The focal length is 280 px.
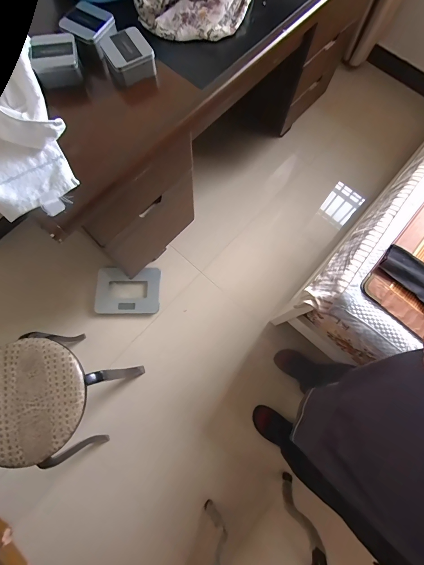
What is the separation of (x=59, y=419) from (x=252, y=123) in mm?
1482

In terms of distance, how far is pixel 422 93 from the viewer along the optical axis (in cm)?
173.6

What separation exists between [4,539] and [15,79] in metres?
1.401

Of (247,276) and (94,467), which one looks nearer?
(94,467)

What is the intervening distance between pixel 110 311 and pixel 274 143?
65.85 inches

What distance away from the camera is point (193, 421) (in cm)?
149.7

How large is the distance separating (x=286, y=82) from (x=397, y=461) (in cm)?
132.5

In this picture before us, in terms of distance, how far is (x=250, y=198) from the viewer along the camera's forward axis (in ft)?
8.026

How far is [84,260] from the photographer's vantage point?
173.9 cm

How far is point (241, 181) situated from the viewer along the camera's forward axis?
7.611ft

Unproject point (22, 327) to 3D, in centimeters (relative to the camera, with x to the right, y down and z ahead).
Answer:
(-108.1, 25.5, 162.0)

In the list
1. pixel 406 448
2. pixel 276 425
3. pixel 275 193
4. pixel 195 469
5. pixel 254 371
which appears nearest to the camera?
pixel 406 448

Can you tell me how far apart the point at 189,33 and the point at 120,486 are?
59.45 inches

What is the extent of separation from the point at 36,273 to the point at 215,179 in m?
1.455

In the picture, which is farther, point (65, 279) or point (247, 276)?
point (247, 276)

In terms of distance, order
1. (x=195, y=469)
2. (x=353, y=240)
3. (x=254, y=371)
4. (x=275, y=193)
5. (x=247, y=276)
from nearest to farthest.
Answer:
(x=353, y=240)
(x=195, y=469)
(x=254, y=371)
(x=275, y=193)
(x=247, y=276)

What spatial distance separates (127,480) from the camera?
1.178 meters

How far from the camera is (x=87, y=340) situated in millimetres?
1228

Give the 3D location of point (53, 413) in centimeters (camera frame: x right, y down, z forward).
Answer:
(-39.2, 32.3, 70.2)

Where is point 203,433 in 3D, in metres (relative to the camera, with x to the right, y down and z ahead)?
(-0.045, 0.778, 1.463)

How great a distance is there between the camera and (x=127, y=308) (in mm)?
1259

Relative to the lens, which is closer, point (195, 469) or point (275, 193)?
point (195, 469)

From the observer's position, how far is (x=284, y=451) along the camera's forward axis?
102.8 centimetres
